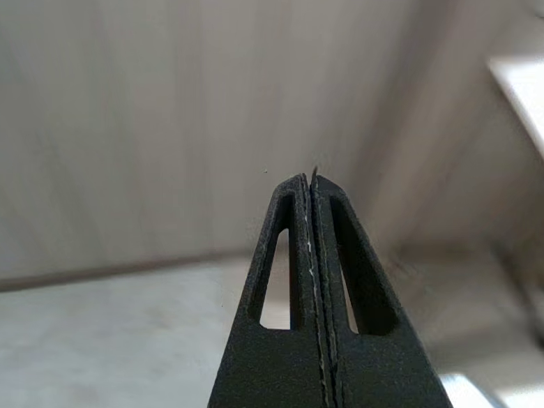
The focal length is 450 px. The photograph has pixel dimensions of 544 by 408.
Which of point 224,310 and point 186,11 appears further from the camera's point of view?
point 224,310

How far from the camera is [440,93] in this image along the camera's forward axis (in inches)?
31.74

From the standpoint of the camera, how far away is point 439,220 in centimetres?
115.5

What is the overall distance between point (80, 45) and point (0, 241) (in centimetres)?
52.1

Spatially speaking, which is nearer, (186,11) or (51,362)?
(186,11)

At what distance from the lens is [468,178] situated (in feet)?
3.42

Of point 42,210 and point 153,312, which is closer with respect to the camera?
point 42,210

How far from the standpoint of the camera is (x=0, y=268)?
1.00 metres

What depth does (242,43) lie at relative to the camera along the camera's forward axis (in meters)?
0.66

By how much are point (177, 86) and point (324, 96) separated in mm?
244

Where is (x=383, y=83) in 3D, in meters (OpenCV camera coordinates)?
(0.187, -0.203, 0.778)

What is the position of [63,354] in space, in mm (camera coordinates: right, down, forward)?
(-458, 331, 1006)

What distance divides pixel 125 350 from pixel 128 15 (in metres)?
0.73

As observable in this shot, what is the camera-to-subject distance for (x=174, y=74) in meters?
0.68

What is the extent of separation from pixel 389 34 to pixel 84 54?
0.44 meters

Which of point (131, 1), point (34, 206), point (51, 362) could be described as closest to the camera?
point (131, 1)

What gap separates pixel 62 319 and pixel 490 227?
3.599 feet

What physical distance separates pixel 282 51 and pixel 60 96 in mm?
329

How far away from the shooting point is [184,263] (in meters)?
1.15

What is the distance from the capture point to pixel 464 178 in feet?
3.41

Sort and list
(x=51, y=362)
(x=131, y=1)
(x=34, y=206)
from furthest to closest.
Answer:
(x=51, y=362), (x=34, y=206), (x=131, y=1)

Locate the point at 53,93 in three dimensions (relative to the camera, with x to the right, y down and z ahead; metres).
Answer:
(-0.315, -0.158, 0.660)

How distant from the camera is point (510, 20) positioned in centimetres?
69.7
